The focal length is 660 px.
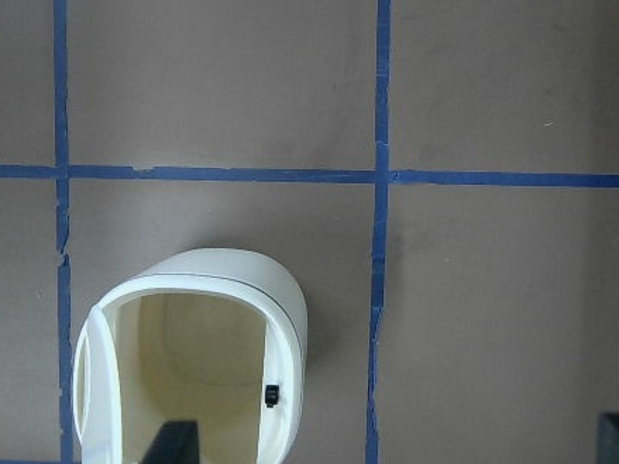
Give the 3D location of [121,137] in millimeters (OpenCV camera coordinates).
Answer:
(-141, -72, 500)

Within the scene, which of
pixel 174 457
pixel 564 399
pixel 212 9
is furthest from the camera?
pixel 564 399

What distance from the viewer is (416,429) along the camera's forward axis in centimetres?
52.3

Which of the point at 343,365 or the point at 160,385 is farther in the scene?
the point at 343,365

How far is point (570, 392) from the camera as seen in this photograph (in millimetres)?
510

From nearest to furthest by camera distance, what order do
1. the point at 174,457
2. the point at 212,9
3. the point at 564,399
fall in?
the point at 174,457 → the point at 212,9 → the point at 564,399

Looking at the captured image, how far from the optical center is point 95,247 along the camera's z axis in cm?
51.7

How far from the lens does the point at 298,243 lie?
506 mm

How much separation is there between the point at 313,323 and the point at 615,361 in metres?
0.236

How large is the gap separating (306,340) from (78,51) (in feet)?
0.904

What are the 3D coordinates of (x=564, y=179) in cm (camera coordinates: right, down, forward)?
(19.2, -3.9, 48.3)

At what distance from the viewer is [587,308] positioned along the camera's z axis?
498mm

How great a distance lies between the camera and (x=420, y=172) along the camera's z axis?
49.0 cm

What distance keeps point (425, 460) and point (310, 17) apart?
354 mm

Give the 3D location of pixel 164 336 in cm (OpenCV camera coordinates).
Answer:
(-10.9, 7.8, 50.7)

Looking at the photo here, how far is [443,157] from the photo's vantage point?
48.7cm

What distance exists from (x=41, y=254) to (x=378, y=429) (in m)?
0.296

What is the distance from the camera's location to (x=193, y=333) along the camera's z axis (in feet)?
1.671

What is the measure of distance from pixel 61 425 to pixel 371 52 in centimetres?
38.1

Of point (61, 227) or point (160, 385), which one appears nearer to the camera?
point (160, 385)

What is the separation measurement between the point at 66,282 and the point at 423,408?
0.295 metres

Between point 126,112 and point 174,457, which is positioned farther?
point 126,112

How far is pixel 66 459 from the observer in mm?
547
